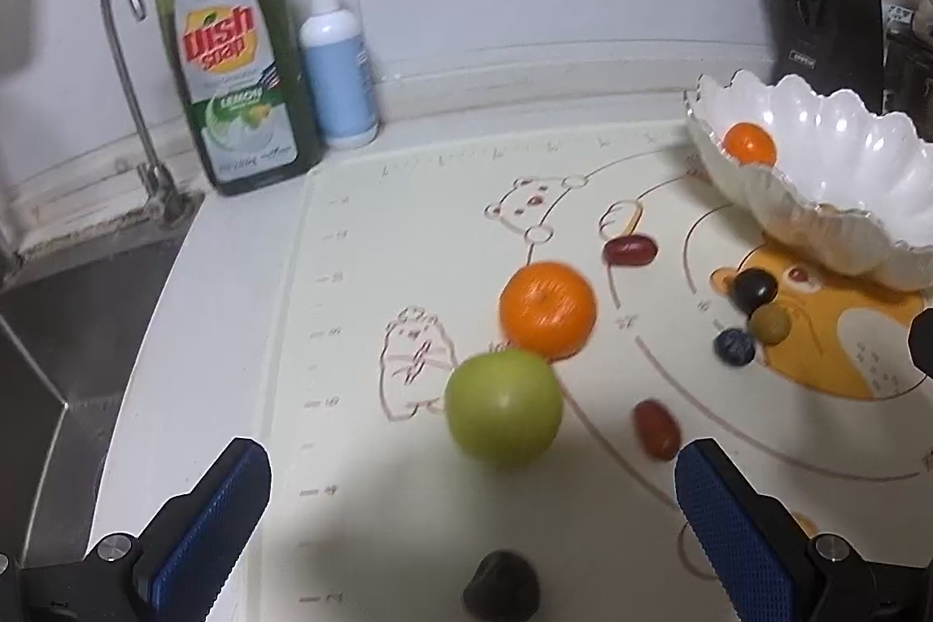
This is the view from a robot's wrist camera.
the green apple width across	4.5 cm
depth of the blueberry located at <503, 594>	14.4 cm
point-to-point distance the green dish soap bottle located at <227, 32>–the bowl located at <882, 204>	57.6 cm
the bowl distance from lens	32.7 cm
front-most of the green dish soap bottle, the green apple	the green apple
